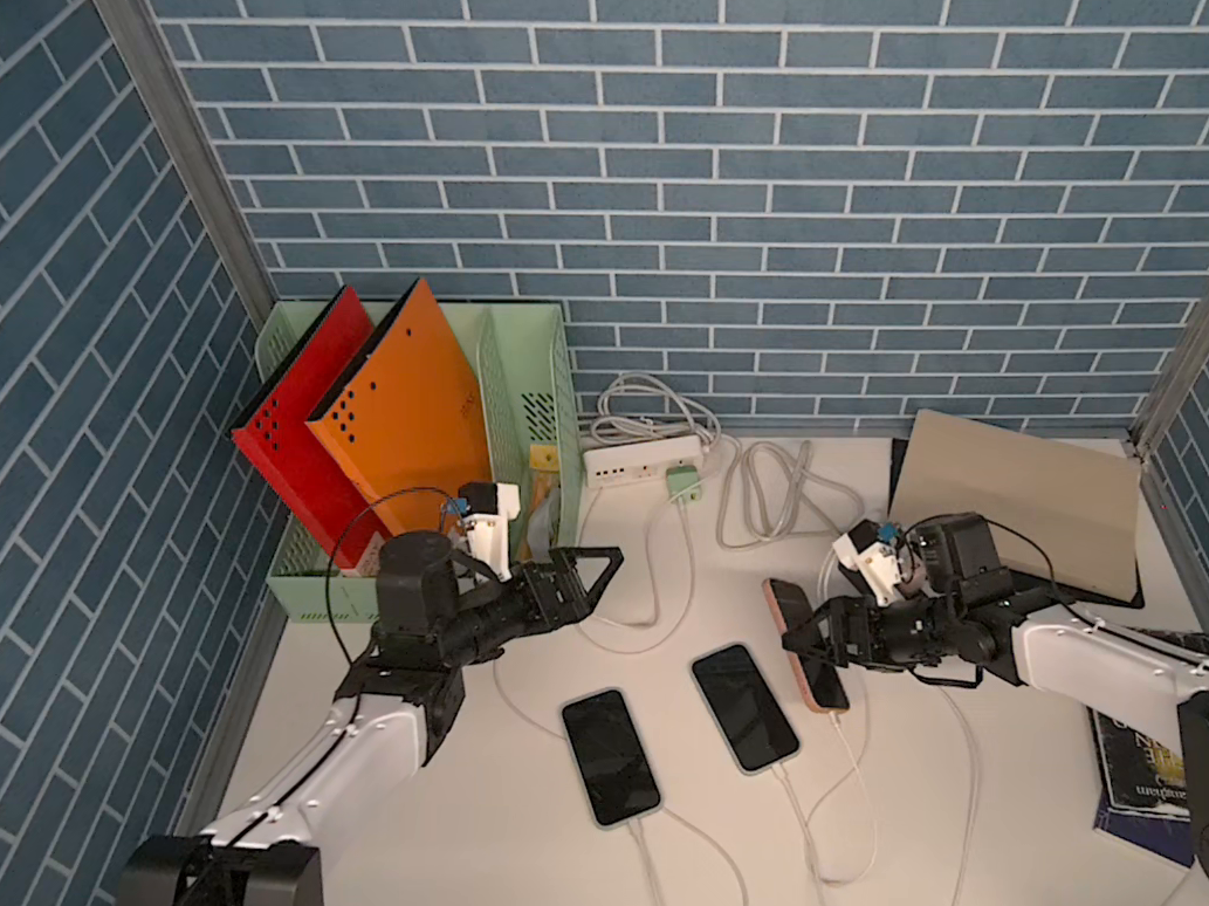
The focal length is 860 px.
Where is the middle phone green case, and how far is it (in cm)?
(727, 677), 99.8 cm
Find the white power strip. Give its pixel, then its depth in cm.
(637, 469), 114.8 cm
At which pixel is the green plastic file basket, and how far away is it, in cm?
(519, 358), 104.0 cm
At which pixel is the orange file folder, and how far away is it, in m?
(403, 434), 0.989 m
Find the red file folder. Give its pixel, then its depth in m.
(276, 429), 0.844 m
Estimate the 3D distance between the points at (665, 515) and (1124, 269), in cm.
65.2
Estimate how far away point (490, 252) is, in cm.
105.0
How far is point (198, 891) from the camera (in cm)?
46.1
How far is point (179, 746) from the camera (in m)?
0.932
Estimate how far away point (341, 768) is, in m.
0.536
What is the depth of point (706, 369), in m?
1.192
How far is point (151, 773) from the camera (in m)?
0.880
